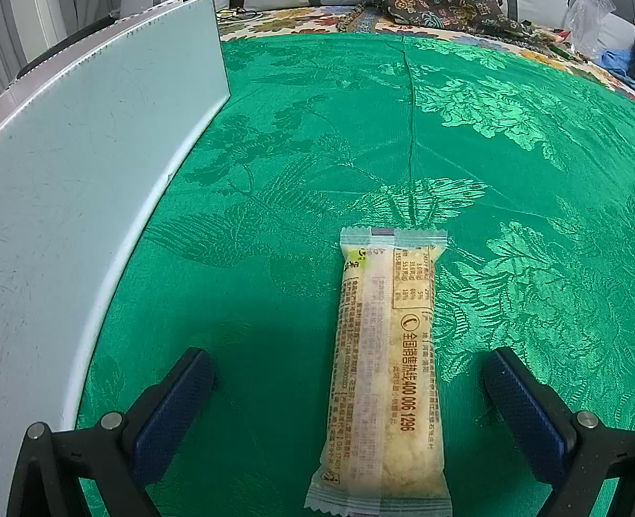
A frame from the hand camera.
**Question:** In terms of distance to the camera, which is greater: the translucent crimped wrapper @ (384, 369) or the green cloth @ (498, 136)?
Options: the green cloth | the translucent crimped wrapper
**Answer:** the green cloth

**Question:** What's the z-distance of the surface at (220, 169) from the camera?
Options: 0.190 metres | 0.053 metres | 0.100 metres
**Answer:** 0.190 metres

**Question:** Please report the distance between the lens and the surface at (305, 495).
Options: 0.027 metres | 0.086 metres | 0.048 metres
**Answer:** 0.086 metres

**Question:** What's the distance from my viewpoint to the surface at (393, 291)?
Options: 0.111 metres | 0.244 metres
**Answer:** 0.111 metres

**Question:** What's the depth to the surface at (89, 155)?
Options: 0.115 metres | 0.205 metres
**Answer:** 0.115 metres

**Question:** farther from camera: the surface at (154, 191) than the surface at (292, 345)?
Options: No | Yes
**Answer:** Yes

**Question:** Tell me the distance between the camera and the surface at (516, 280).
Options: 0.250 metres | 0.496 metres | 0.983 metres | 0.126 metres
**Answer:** 0.126 metres

